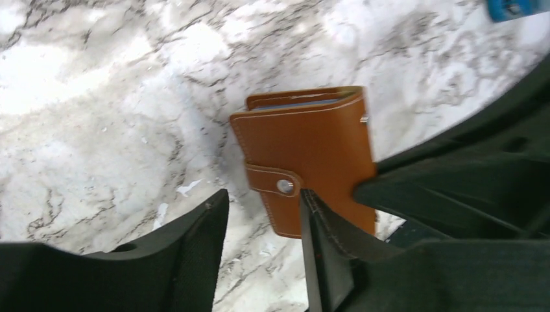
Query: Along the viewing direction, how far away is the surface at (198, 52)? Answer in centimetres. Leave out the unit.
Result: 19.4
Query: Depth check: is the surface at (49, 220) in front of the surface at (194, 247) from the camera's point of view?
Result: No
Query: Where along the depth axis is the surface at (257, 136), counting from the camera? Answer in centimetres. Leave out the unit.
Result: 16.5
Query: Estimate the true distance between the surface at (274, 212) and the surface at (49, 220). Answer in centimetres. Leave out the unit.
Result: 13.8
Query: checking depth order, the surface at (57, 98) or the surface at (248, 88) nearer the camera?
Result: surface at (57, 98)
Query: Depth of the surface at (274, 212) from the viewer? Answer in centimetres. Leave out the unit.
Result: 19.6
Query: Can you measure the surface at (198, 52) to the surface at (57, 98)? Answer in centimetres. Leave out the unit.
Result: 8.8
